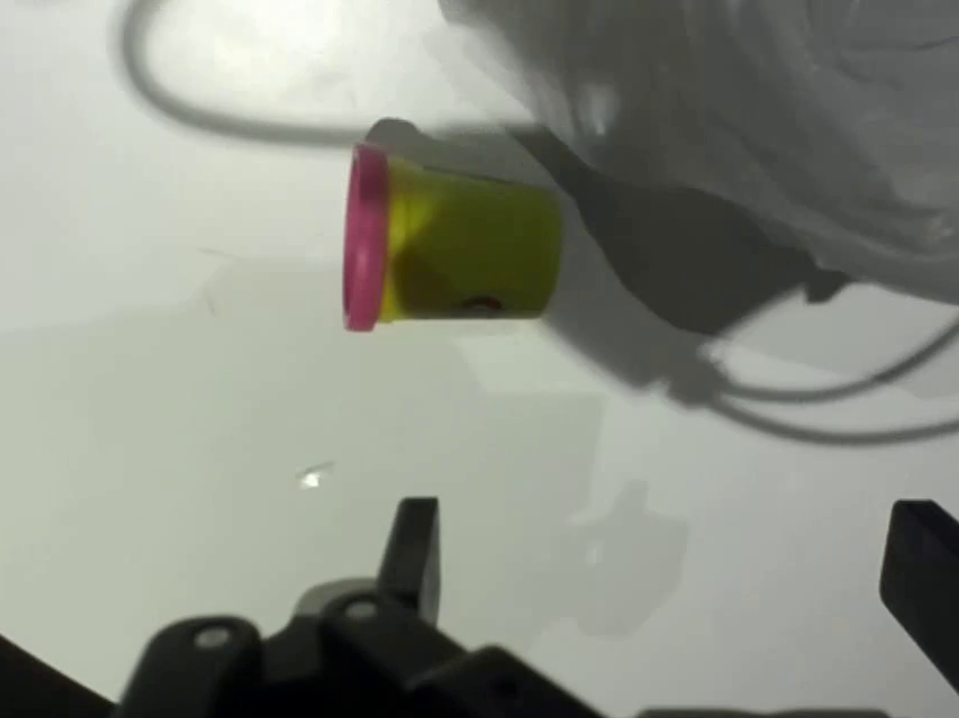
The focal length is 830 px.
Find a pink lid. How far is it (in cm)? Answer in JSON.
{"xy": [366, 230], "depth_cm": 20.5}
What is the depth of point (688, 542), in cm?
34.0
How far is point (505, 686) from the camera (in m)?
0.092
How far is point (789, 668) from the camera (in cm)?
39.3
